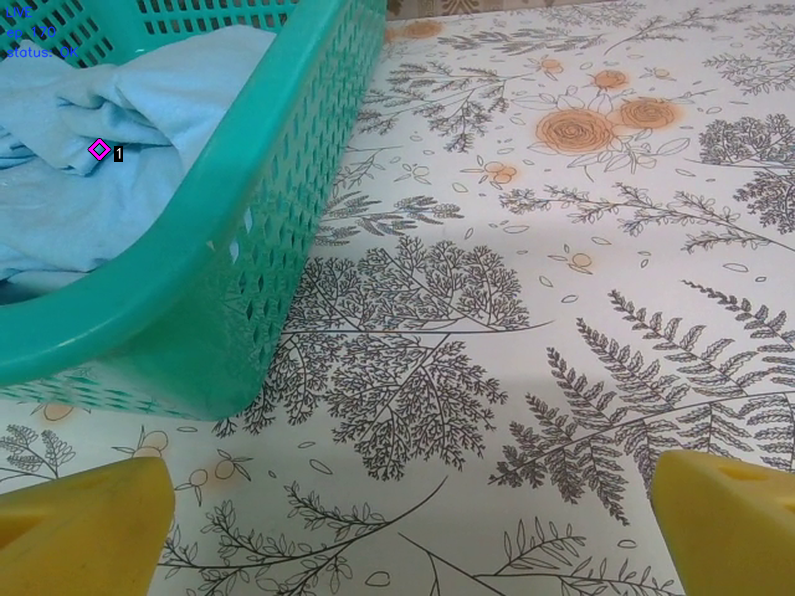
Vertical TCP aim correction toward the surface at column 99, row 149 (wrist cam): Up.
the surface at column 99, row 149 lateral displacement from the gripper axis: 12.9 cm left.
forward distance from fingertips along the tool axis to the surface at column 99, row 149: 13.9 cm.
